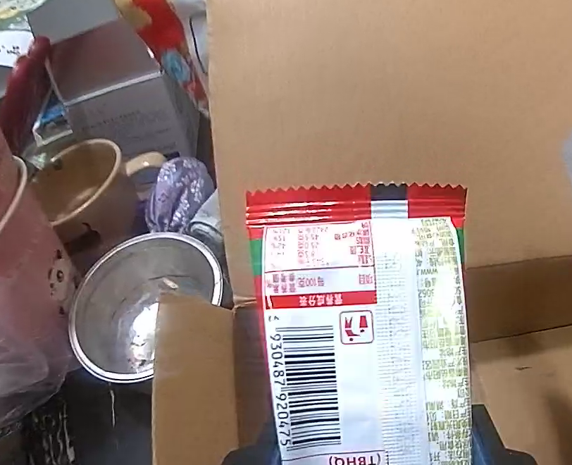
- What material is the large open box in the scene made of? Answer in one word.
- Cardboard
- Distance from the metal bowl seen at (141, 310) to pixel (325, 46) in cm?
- about 19.3 centimeters
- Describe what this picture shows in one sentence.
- A gripper holds a red and white packet with a barcode in front of an open cardboard box, with a beige mug, a metal cup and other clutter to the left.
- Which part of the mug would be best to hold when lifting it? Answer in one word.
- Handle
